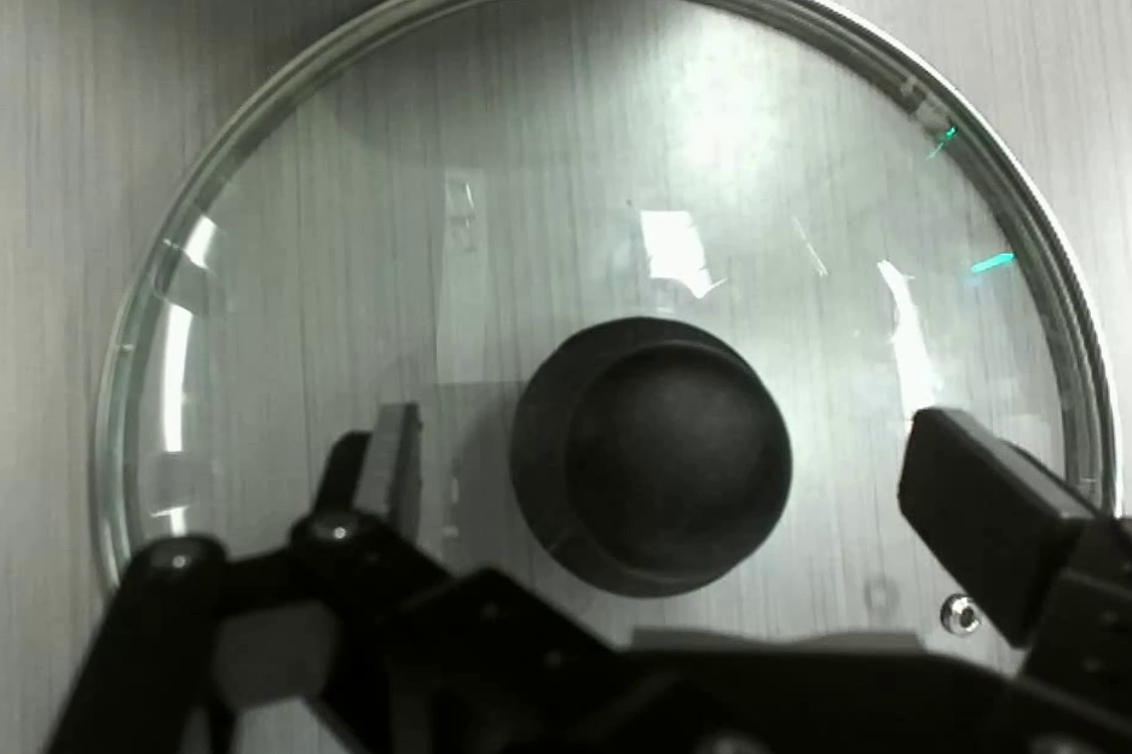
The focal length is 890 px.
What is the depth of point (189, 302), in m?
0.227
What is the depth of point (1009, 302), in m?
0.235
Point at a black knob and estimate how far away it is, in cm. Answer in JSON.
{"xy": [648, 427], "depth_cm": 16.6}
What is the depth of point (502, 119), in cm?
23.5
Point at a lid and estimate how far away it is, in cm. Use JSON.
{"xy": [605, 197], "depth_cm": 23.4}
